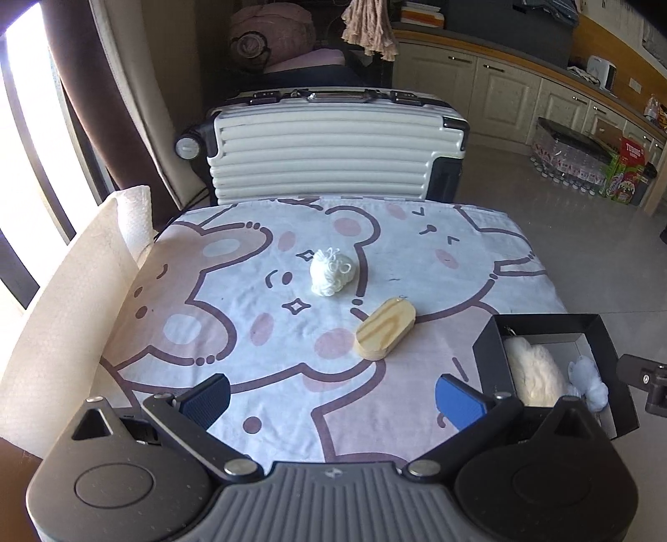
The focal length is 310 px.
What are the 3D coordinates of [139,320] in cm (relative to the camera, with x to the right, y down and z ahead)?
(-29.4, 2.6, 41.0)

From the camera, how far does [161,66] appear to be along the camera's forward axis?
0.38m

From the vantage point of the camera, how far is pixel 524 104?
3.362ft

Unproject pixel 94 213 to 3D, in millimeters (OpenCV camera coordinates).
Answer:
(-367, -139, 360)

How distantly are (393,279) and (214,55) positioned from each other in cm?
70.6

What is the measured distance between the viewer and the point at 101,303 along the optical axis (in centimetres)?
37.6

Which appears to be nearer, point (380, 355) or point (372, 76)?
point (380, 355)

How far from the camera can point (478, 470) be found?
5.5 centimetres

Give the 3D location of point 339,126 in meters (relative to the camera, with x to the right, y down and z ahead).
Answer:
(0.012, -0.299, 0.466)

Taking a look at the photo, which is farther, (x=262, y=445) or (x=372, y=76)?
(x=372, y=76)

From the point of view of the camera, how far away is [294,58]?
1.873 ft

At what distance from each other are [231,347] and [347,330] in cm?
15.0

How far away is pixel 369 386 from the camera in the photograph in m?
0.34

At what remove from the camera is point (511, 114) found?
1.08 metres

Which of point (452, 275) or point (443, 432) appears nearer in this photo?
point (443, 432)

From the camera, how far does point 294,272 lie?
45.6 centimetres

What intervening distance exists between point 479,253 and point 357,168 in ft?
0.87

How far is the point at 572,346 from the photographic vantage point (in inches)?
14.29

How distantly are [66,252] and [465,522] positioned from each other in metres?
0.48

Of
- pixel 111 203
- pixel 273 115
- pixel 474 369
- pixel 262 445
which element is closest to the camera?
pixel 262 445

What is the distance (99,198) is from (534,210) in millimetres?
1289

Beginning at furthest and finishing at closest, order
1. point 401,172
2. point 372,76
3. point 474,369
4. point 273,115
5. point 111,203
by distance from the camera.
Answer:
1. point 372,76
2. point 401,172
3. point 273,115
4. point 111,203
5. point 474,369

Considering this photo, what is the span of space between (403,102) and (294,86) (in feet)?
0.87
